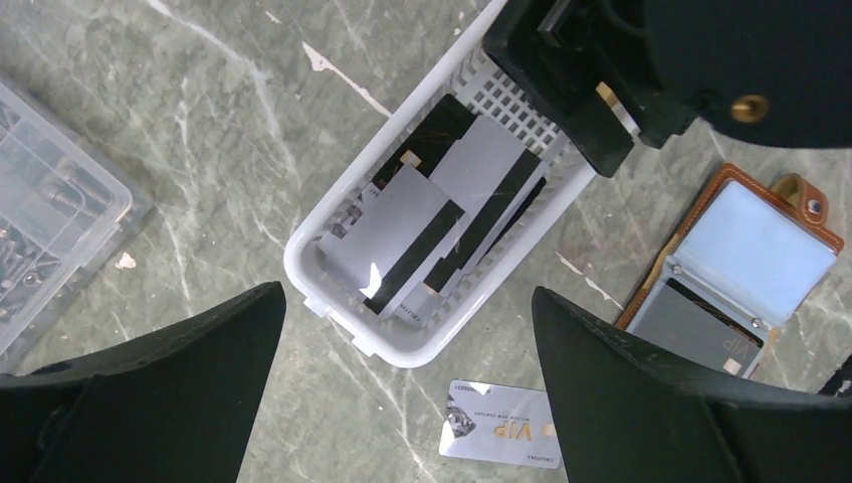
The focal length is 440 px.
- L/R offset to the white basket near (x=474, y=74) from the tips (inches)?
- right: 1.4 in
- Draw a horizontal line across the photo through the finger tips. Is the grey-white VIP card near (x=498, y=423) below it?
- yes
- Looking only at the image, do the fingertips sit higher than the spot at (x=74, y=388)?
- yes
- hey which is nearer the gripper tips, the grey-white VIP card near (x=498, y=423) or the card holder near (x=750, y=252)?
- the grey-white VIP card
